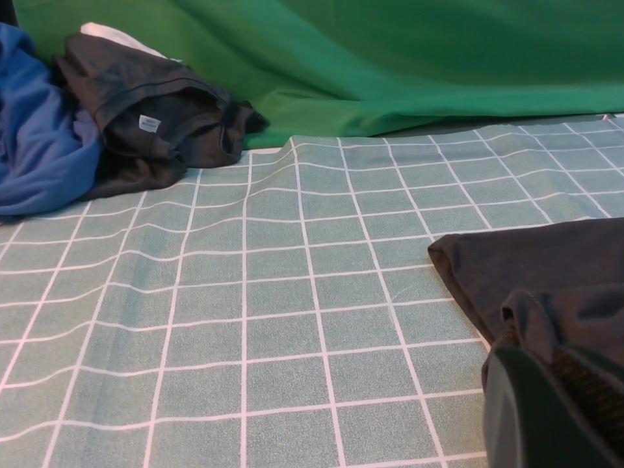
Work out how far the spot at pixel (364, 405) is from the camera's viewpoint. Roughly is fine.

around 31 cm

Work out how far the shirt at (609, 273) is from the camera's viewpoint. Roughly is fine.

around 39 cm

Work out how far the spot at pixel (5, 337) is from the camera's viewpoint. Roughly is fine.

around 37 cm

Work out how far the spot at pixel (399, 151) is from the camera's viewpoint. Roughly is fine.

around 58 cm

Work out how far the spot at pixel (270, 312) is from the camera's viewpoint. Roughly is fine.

around 38 cm

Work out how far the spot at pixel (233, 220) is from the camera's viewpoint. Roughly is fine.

around 48 cm

